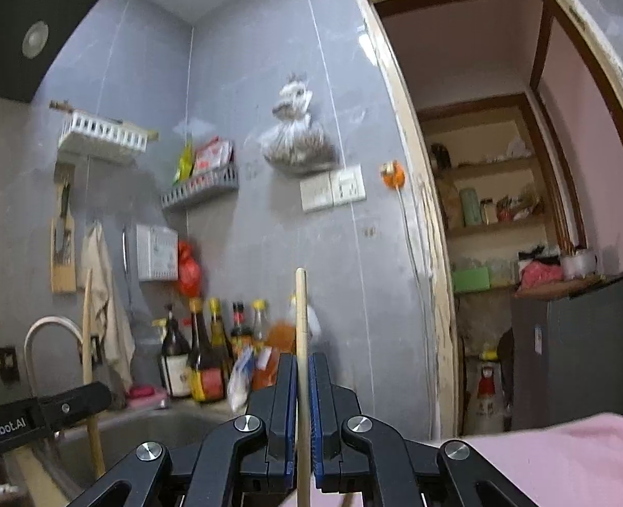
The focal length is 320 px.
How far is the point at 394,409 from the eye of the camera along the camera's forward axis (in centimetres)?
68.9

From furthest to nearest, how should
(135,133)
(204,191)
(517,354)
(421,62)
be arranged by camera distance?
1. (421,62)
2. (517,354)
3. (204,191)
4. (135,133)

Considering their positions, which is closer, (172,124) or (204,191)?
(204,191)

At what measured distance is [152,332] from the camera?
821mm

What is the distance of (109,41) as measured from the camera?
0.76 metres

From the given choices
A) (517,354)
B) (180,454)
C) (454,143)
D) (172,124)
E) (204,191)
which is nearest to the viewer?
(180,454)

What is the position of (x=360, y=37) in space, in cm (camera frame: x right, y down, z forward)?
(15.6, -66.3, 79.5)

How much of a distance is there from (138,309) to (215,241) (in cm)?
32.1

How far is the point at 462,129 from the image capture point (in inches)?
74.52

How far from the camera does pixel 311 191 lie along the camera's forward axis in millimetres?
821

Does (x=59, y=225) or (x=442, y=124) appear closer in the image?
(x=59, y=225)

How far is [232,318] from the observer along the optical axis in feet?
3.00

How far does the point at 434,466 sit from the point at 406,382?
70.2 centimetres

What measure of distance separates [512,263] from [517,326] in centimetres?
61.1

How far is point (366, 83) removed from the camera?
78.0cm

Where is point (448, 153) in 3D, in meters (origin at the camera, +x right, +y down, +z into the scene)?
(0.918, -0.684, 1.910)

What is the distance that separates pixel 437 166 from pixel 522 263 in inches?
31.94

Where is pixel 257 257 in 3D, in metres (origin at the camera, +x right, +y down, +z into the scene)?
(-0.152, 0.011, 0.890)

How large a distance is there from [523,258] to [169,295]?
1867 millimetres

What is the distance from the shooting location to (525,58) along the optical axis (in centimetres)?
134.1

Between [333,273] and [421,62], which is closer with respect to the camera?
[333,273]

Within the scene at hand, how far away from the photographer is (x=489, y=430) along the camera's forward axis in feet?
4.23

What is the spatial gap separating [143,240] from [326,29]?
879mm
